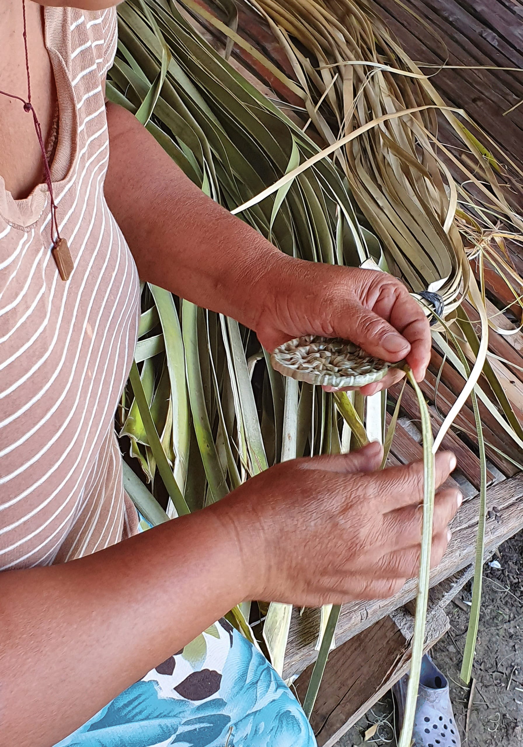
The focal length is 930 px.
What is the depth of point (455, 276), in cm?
96.3
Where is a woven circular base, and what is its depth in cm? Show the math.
Location: (327, 361)
Edge pixels: (272, 354), (396, 364)
Apparent span = √((396 − 272)² + (364 − 354)²) = 124 px
True span ≈ 8.7 cm
Distance = focal length × true span / apparent span = 930 × 8.7 / 124 = 65.2 cm
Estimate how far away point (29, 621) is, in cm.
48.8
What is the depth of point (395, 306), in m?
0.675
